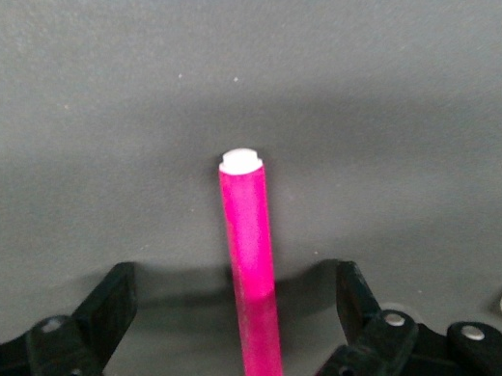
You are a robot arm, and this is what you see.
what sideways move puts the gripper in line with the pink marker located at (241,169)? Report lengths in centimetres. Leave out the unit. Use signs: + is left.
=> -0.4
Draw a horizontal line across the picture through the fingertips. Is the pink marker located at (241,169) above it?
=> yes
